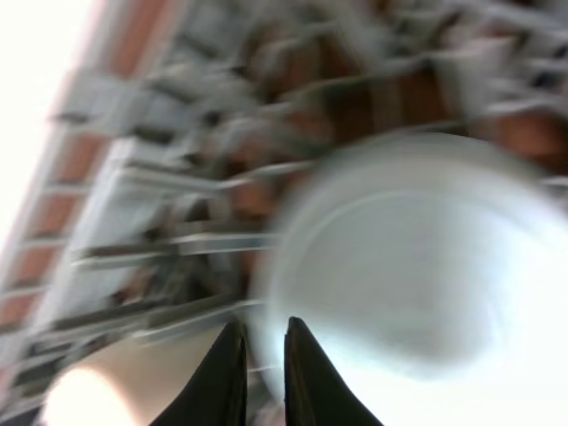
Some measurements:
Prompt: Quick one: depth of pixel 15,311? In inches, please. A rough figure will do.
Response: 9 inches

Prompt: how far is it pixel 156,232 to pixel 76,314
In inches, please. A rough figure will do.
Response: 3 inches

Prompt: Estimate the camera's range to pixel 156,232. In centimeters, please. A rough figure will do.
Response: 28 centimeters

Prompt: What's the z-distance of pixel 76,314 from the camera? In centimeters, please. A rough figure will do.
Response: 28 centimeters

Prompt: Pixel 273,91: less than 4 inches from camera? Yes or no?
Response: no

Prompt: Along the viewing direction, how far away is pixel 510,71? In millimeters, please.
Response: 181 millimeters

